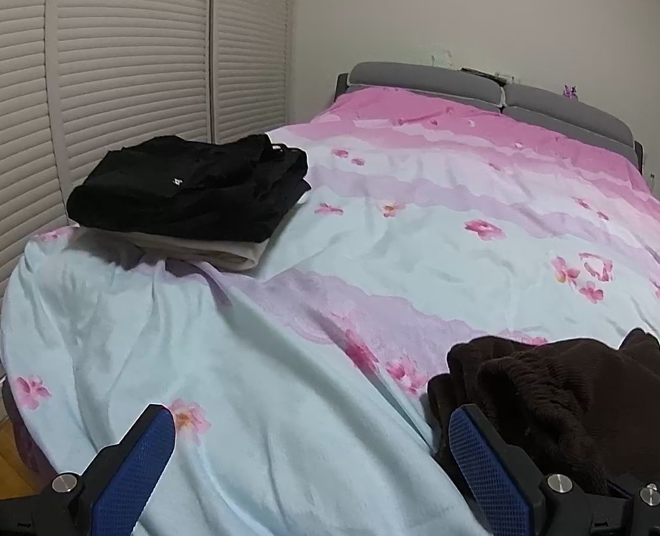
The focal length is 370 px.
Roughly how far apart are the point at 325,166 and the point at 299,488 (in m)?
0.681

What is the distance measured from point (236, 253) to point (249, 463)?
274mm

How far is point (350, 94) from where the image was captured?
165.0 cm

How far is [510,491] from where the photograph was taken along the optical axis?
0.068m

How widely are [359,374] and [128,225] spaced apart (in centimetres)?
32.4

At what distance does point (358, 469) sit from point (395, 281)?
26.2cm

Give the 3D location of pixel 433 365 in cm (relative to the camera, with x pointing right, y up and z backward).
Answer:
(9.5, -8.7, -31.2)

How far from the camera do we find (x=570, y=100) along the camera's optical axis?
165.3 cm

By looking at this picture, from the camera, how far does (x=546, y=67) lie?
175.3cm

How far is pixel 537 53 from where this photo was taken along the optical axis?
5.685ft

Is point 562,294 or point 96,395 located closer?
point 96,395

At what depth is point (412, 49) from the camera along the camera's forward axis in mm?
2010

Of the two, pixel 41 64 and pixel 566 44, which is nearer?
pixel 41 64

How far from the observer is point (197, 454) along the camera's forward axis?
9.11 inches

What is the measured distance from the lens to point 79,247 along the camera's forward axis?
413 millimetres

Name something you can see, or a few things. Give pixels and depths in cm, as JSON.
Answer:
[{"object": "bed", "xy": [317, 320], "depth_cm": 34.0}]

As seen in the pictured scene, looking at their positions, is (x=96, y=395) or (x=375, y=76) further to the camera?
(x=375, y=76)

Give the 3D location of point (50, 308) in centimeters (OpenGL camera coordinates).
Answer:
(-35.0, -4.2, -35.8)
